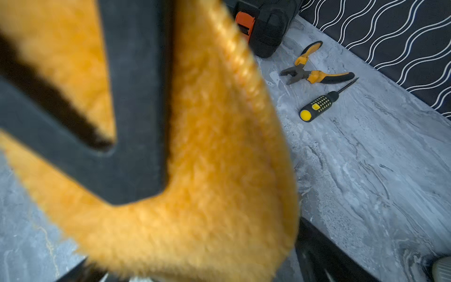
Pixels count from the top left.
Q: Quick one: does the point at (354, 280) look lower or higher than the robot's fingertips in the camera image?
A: lower
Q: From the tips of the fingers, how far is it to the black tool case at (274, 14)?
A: 12.9 in
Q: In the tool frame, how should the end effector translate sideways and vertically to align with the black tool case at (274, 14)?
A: right: 3.8 in, up: 5.7 in
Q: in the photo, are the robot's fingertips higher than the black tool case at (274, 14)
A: no
